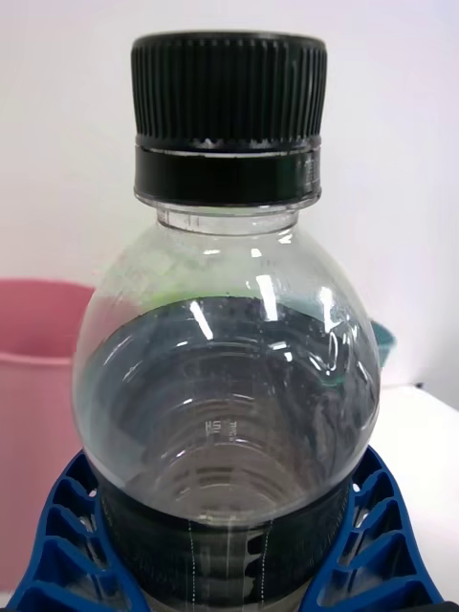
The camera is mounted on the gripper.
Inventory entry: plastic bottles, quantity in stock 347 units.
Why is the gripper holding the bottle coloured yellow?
It is blue, not yellow.
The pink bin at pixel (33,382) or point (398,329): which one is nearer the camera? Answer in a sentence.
The pink bin at pixel (33,382) is closer to the camera.
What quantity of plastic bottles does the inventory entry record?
The entry records 347 units in stock.
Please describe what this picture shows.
A clear plastic bottle with a black ribbed cap is positioned between blue gripper fingers, with a pink container and a pale wall behind it.
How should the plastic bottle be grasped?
Gently, around its body, without crushing it.
